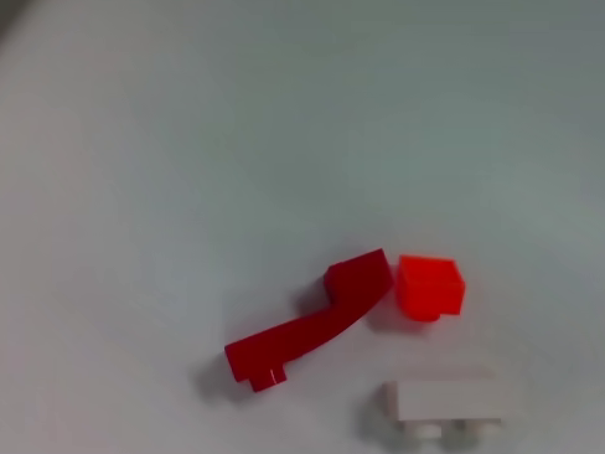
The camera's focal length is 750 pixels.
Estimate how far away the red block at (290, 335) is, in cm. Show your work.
Real size ~ 4.8 cm
Endpoints: (235, 378), (387, 262)
Size in pixels = sqrt((387 - 235)**2 + (378 - 262)**2) = 191 px
Distance from the camera = focal length * real size / size in pixels = 750 * 4.8 / 191 = 18.8 cm
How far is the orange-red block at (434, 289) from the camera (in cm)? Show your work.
Real size ~ 1.8 cm
Endpoints: (396, 286), (464, 293)
Size in pixels = sqrt((464 - 396)**2 + (293 - 286)**2) = 68 px
Distance from the camera = focal length * real size / size in pixels = 750 * 1.8 / 68 = 19.9 cm
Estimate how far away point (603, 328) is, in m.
0.212
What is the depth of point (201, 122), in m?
0.214
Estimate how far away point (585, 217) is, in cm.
22.0
